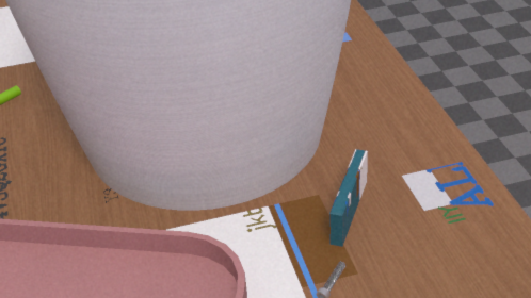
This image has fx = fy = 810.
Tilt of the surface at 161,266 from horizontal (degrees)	0 degrees
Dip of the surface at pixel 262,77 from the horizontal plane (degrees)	80 degrees
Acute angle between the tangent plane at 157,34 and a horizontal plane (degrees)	82 degrees
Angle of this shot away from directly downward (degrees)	52 degrees
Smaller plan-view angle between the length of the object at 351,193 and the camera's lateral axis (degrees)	71 degrees
